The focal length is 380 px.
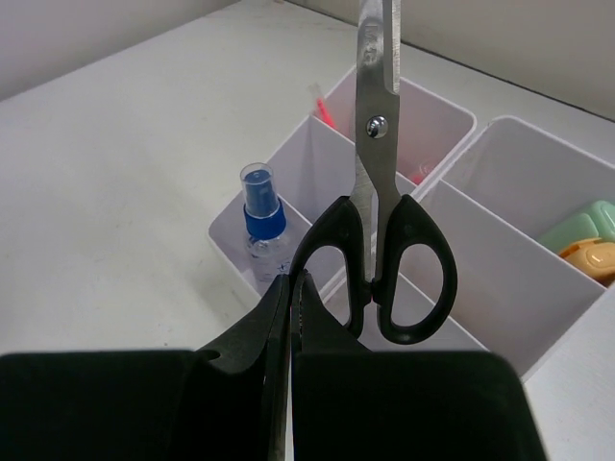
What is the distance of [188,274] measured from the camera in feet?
1.03

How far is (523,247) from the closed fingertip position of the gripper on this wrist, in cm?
11.6

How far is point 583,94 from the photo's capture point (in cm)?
42.9

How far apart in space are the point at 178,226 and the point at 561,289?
29.6 cm

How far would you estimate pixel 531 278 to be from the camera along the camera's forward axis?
189 mm

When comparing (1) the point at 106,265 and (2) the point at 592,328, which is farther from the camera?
(1) the point at 106,265

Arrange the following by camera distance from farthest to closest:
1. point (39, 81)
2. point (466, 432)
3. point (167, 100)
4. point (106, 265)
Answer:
point (39, 81) > point (167, 100) > point (106, 265) > point (466, 432)

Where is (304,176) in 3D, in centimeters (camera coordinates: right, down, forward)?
(-0.4, -4.3, 28.4)

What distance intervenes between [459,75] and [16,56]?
0.59 metres

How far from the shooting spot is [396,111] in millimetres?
118

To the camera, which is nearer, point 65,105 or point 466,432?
point 466,432

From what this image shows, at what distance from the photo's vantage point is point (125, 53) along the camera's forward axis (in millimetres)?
567

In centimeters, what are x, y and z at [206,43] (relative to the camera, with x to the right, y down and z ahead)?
(-15.7, -28.7, 57.0)

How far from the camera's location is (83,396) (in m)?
0.03

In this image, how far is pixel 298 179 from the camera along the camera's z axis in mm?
281

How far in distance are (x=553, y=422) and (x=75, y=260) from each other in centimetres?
38.1

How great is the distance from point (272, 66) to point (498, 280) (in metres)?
0.43

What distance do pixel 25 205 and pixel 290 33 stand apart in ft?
1.40

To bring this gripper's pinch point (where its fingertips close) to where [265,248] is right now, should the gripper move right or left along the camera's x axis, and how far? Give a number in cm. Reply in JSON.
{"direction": "left", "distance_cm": 2.0}

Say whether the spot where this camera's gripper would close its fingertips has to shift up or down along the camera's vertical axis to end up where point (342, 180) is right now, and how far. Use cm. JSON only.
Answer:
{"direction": "up", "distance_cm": 5.6}

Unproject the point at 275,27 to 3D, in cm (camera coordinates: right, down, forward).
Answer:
(-5.4, -32.2, 59.0)

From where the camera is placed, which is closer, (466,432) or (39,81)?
(466,432)

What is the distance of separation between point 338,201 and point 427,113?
0.434ft

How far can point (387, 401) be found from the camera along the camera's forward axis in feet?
0.10

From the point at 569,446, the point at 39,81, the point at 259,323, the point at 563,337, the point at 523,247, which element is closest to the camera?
the point at 259,323

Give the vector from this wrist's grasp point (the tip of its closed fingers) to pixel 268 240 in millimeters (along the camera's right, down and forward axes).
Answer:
(-18, -15, 65)

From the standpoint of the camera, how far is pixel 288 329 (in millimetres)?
93
